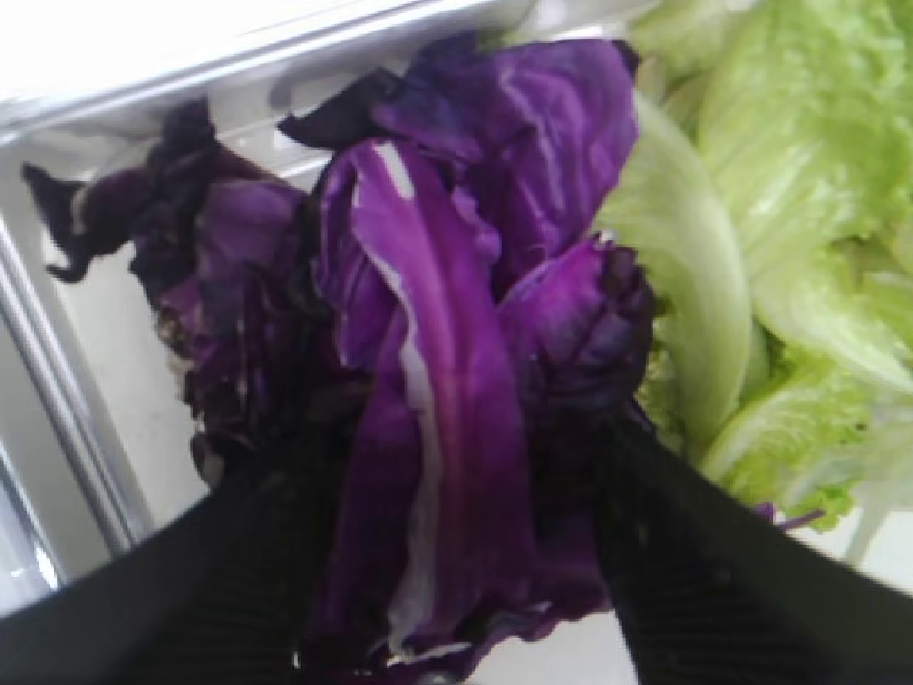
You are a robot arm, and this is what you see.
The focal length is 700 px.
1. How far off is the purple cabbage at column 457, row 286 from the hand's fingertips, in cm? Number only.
3.2
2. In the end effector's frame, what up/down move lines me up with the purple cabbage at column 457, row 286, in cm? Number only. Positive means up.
2.9
